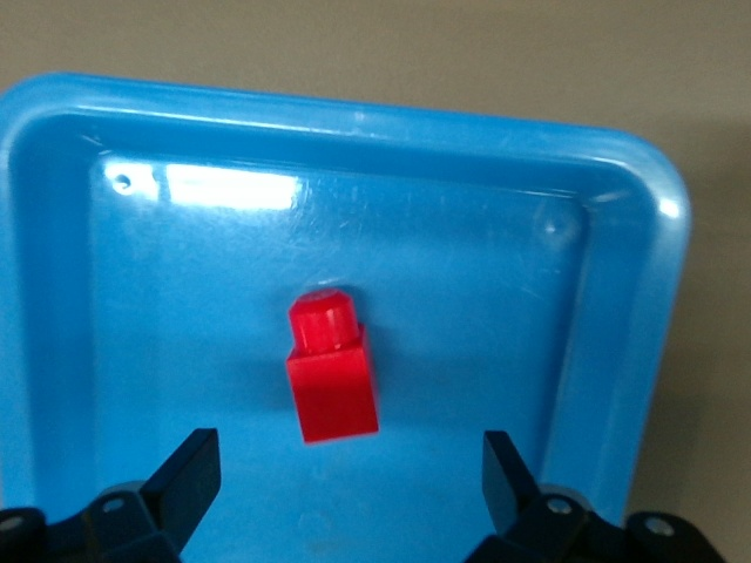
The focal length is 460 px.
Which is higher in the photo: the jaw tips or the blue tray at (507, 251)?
the blue tray at (507, 251)
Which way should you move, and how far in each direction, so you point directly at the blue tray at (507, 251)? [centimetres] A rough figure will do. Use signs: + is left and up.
[-7, 7]
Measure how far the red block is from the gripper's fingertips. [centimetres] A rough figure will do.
3
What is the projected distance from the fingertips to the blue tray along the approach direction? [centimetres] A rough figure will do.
4
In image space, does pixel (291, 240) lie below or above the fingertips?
above
